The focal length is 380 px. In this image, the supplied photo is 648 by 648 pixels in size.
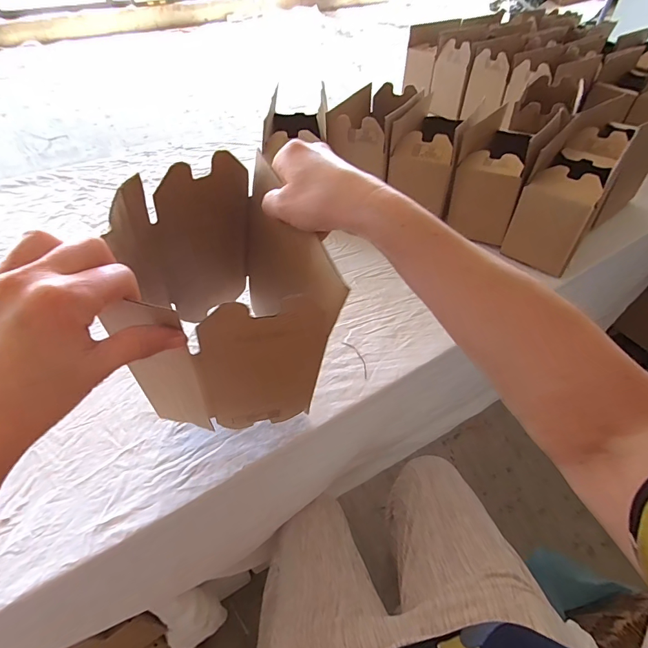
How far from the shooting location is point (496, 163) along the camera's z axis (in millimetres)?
653

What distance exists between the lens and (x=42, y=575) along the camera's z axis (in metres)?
0.346

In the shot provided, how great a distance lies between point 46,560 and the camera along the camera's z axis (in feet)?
1.164

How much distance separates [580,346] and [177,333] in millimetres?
264

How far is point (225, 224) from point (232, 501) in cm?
46.9

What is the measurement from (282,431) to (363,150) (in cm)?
50.0

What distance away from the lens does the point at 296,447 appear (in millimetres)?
681

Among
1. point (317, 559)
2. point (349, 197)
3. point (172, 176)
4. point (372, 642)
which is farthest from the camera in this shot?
point (317, 559)

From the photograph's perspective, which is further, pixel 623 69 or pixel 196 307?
pixel 623 69

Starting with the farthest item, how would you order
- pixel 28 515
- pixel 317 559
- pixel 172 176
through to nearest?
pixel 317 559 → pixel 28 515 → pixel 172 176

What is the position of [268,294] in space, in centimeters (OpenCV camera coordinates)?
(-7.1, -3.7, 48.8)

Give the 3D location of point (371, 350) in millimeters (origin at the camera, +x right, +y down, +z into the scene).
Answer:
(68, 37, 542)

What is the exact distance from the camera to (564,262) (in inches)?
24.90

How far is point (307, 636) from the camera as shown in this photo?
0.472 meters

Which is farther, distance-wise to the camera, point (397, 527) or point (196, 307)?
point (397, 527)

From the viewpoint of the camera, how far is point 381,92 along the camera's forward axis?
30.20 inches

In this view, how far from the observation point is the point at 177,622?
1.969ft

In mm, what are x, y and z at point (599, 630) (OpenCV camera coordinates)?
(393, 437, 541)

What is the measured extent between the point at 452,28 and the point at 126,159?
933 millimetres

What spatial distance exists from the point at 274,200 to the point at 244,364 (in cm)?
13.1

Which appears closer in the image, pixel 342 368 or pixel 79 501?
pixel 79 501

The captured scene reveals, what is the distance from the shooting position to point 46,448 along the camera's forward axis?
42.9 cm

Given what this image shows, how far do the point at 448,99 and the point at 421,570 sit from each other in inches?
47.05
